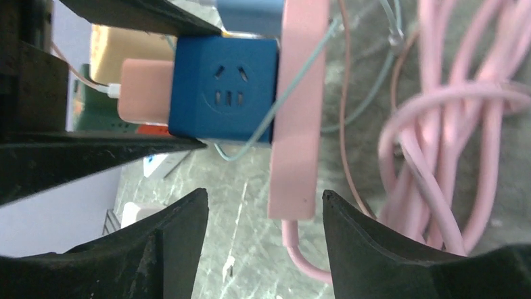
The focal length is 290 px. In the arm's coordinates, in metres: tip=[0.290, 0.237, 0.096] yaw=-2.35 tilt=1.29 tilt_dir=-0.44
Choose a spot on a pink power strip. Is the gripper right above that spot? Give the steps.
Pink power strip: at (305, 17)
Going straight down, the gripper lands at: (264, 195)
Error right in the image ≈ 0.020 m
Error up in the image ≈ 0.101 m
Image right, in the arm's axes = (cos(yaw), sin(yaw)) = (cos(-2.35), sin(-2.35)) = (-0.703, -0.711)
Image up, in the arm's axes = (-sin(yaw), cos(yaw)) = (0.711, -0.703)
Move = error right × image right + error up × image up = 0.020 × (-0.703, -0.711) + 0.101 × (0.711, -0.703) = (0.058, -0.085) m
Goal = tip + move = (0.290, 0.237) + (0.058, -0.085) = (0.348, 0.152) m
Distance to move = √(0.058² + (-0.085)²) = 0.103 m
Lined up (within 0.02 m)? 0.103 ≥ 0.02, so no
